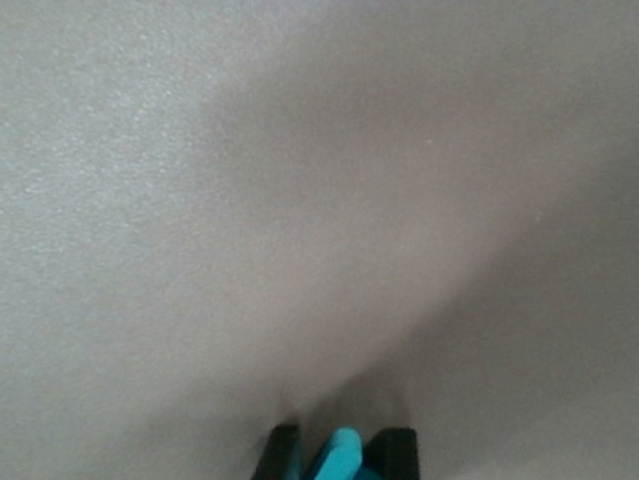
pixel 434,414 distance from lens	15.6 centimetres
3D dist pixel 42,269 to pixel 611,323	14.0 centimetres
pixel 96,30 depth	14.2 centimetres
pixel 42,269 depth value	15.4 centimetres
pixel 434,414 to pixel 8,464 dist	11.1 centimetres
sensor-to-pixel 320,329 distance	15.3 centimetres
